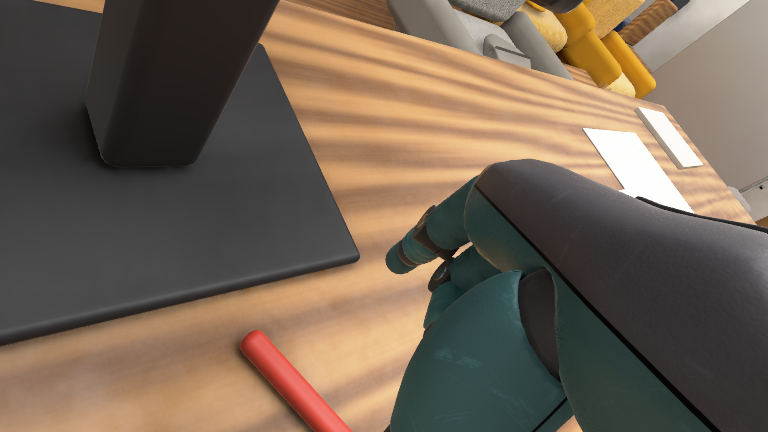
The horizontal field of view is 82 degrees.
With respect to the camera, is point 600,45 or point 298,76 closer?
point 298,76

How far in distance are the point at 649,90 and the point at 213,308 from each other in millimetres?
3614

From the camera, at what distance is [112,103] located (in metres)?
0.241

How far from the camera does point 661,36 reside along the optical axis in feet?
14.154

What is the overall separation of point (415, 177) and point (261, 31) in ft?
0.923

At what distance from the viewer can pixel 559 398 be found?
7.6 centimetres

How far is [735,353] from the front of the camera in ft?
0.164

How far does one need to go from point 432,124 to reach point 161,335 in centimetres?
41.4

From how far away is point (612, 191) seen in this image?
3.65 inches

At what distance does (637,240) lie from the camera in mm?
68

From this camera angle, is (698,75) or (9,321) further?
(698,75)

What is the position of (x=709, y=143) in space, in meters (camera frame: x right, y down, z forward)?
(2.427, -0.541, 3.325)

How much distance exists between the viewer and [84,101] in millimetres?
291

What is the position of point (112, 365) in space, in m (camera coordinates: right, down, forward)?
(-0.143, 0.079, 0.235)

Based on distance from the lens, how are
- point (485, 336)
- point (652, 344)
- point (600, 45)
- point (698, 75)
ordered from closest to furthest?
1. point (652, 344)
2. point (485, 336)
3. point (600, 45)
4. point (698, 75)

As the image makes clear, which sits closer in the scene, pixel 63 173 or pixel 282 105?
pixel 63 173

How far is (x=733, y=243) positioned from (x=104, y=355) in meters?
0.271

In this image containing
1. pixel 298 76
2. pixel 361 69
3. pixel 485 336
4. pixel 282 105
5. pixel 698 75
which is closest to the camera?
pixel 485 336

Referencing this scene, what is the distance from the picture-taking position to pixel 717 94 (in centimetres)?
326.2

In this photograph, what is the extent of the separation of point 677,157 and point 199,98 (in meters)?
1.410

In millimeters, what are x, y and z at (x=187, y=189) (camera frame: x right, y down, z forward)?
(-133, -18, 302)

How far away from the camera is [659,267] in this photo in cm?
6.2

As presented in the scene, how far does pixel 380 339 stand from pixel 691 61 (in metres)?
3.995
